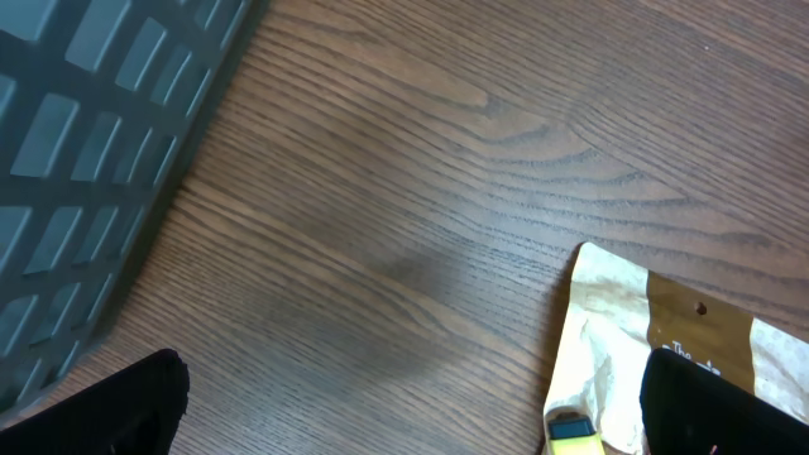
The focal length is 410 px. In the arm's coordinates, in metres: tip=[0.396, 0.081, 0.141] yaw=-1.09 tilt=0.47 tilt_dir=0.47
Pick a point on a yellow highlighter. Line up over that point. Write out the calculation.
Yellow highlighter: pixel (565, 427)
Spot straight below the gripper: (402, 290)
Gap right in the picture: about 0.085 m
Gap up in the picture: about -0.068 m
Picture right, in the arm's axes = (cos(yaw), sin(yaw)) = (cos(-1.09), sin(-1.09)) = (0.462, -0.887)
Picture up, in the arm's axes = (-sin(yaw), cos(yaw)) = (0.887, 0.462)
Move = gap right * picture right + gap up * picture up = 0.085 * (0.462, -0.887) + (-0.068) * (0.887, 0.462) = (-0.021, -0.107) m
Target = tip + move = (0.396, 0.081) + (-0.021, -0.107) = (0.375, -0.026) m
Distance to move = sqrt((-0.021)^2 + (-0.107)^2) = 0.109 m
Lined up before moving (within 0.02 m)? 0.109 >= 0.02, so no
